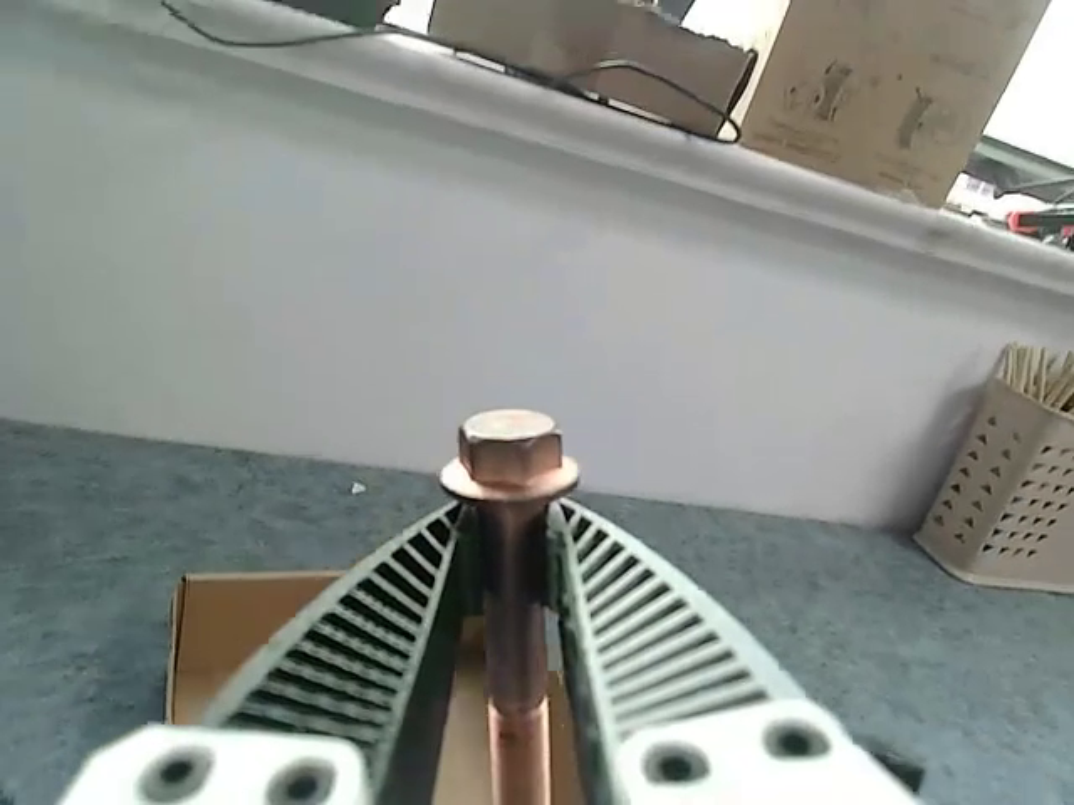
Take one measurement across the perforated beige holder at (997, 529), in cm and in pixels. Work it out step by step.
Actual span: about 15.5 cm
Opposite edges: (984, 584), (1065, 414)
Span in pixels = sqrt((1065 - 984)^2 + (584 - 414)^2) = 188 px
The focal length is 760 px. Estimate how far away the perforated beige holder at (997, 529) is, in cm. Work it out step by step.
Depth = focal length * actual span / span in pixels = 760 * 15.5 / 188 = 62.7 cm
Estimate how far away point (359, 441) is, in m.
0.520
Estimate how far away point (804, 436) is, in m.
0.610
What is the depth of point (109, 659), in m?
0.331
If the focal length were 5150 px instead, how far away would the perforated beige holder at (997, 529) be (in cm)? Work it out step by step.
Depth = focal length * actual span / span in pixels = 5150 * 15.5 / 188 = 424.6 cm
